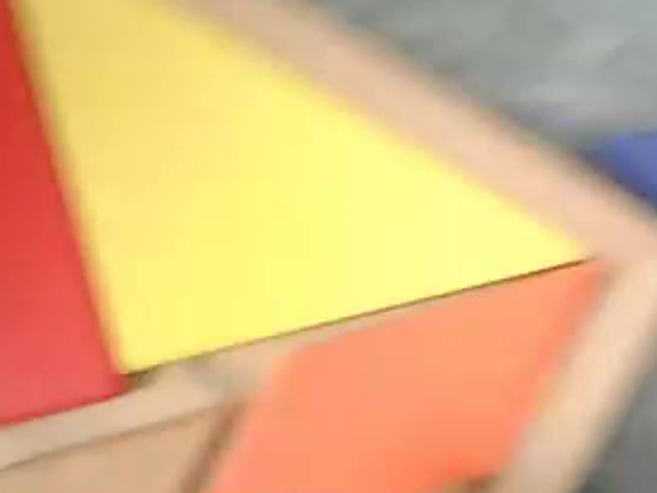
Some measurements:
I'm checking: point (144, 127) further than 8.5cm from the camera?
yes

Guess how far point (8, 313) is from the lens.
15.9cm

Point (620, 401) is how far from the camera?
16.7cm

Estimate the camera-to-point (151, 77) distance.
16.4cm

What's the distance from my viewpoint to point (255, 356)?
16.3cm

